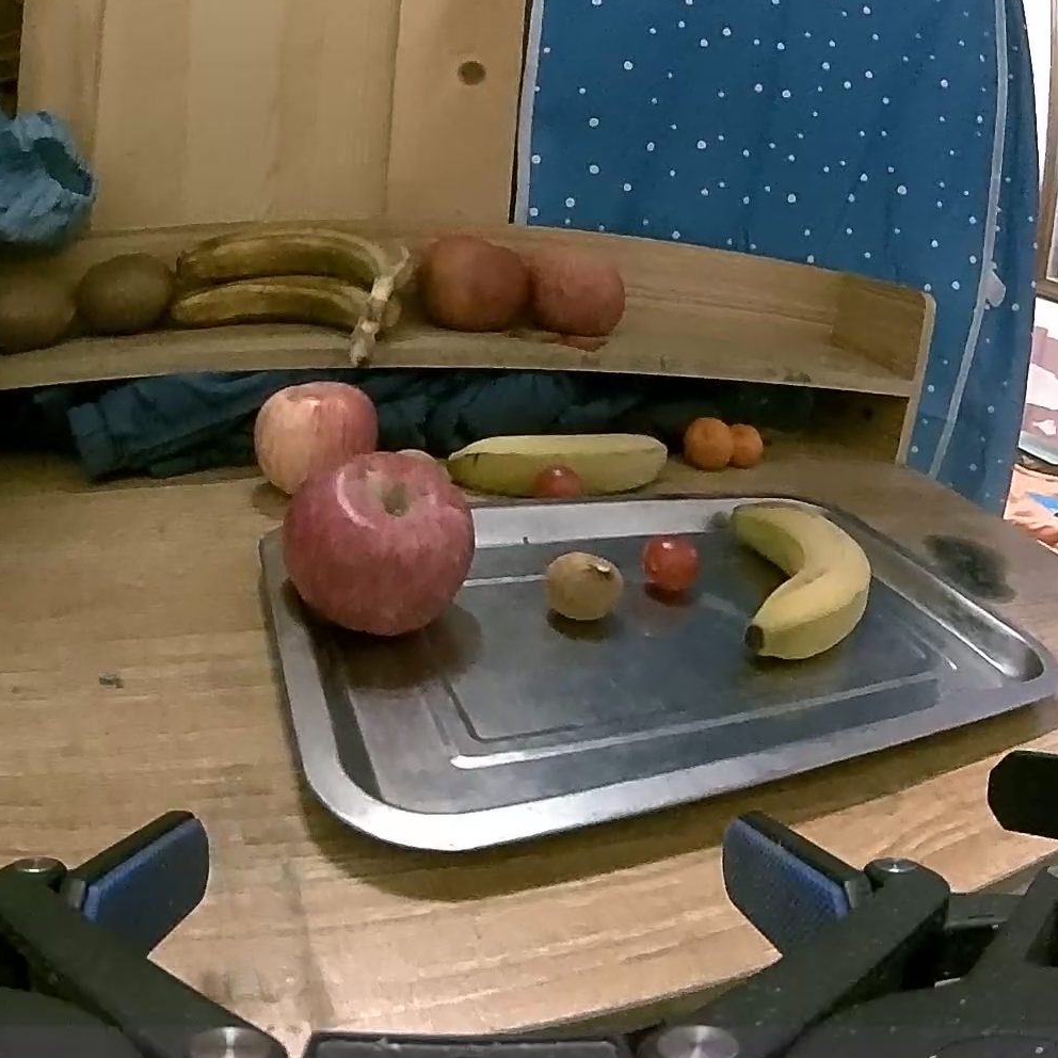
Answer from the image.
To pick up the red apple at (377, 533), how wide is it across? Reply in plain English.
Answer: Roughly 6.4 cm.
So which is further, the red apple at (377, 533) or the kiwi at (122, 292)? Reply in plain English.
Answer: The kiwi, it's more distant.
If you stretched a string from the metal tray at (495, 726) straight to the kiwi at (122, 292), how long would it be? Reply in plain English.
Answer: approx 35.8 cm
